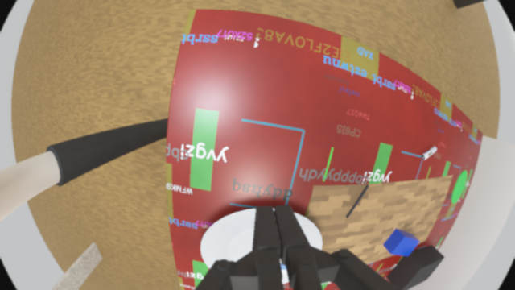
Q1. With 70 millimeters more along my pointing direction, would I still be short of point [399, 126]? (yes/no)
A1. Yes

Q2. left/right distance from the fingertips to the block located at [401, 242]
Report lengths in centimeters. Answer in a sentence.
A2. Lining my fingers up with the block located at [401, 242] takes a sideways move of 27.1 centimeters right.

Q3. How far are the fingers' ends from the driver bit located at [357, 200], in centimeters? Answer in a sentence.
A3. From the fingertips, the distance to the driver bit located at [357, 200] comes to 19.2 centimeters.

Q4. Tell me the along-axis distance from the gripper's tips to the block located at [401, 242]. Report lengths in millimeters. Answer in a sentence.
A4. The approach depth from the fingertips to the block located at [401, 242] is about 91 millimeters.

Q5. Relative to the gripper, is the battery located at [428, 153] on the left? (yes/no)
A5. No

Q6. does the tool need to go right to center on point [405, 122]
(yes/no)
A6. Yes

